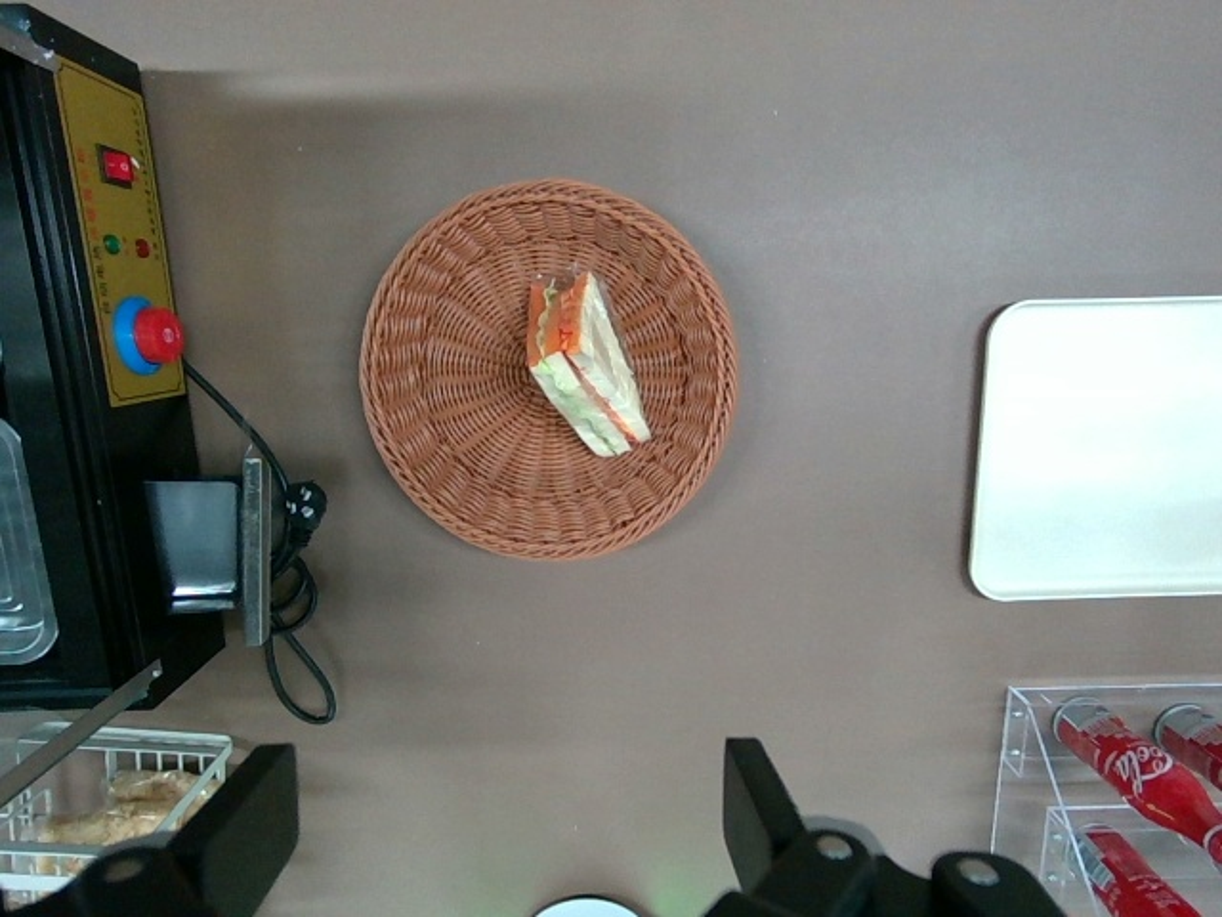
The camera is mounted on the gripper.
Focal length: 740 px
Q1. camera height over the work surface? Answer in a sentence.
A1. The camera is at 0.627 m.

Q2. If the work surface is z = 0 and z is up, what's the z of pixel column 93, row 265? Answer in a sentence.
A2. It's 0.110 m up.

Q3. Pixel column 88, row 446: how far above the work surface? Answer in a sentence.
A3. Its height is 0.127 m.

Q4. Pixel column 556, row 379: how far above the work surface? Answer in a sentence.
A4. It's 0.120 m up.

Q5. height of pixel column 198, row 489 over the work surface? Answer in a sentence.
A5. It's 0.069 m up.

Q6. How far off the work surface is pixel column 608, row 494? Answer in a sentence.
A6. Its height is 0.022 m.

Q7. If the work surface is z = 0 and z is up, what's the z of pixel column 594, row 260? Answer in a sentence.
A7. It's 0.015 m up.

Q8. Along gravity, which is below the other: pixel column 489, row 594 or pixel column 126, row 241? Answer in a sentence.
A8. It's pixel column 489, row 594.

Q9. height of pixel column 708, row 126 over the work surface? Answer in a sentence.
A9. Its height is 0.000 m.

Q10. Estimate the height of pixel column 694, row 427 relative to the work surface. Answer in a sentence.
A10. It's 0.037 m up.

